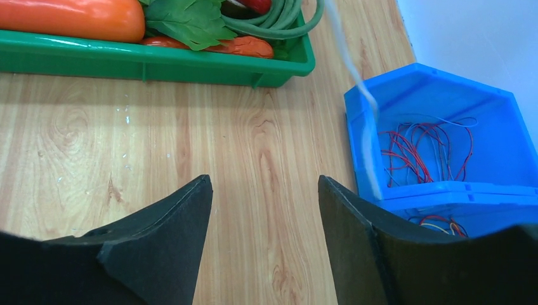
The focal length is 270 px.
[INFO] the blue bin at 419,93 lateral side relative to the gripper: right
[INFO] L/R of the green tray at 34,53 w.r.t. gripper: left
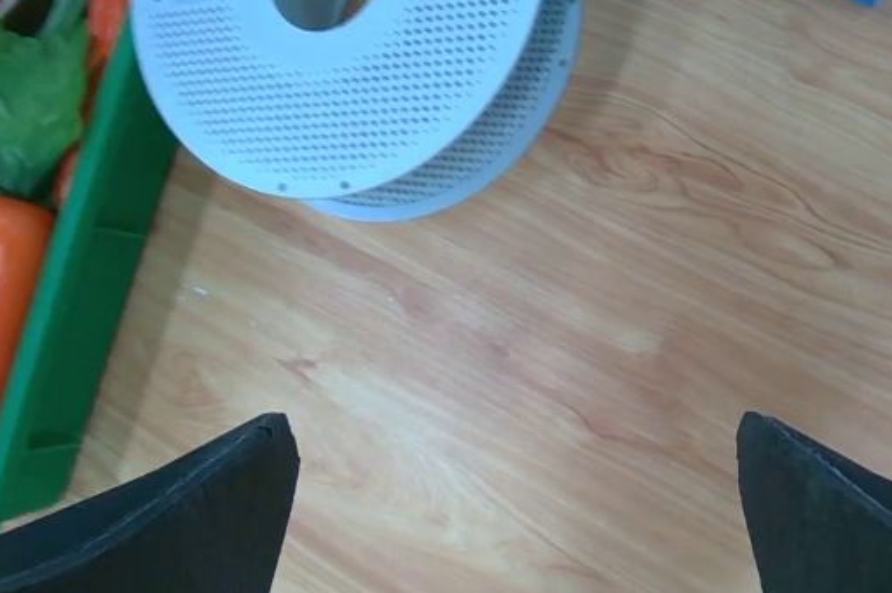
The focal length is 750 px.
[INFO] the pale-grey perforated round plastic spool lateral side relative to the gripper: left
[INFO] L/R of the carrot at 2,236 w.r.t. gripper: left
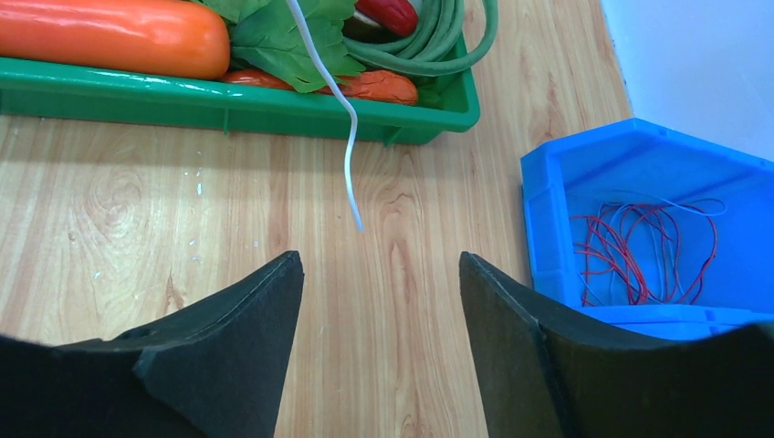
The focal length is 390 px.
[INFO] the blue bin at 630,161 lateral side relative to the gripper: right
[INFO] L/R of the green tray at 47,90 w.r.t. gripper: left
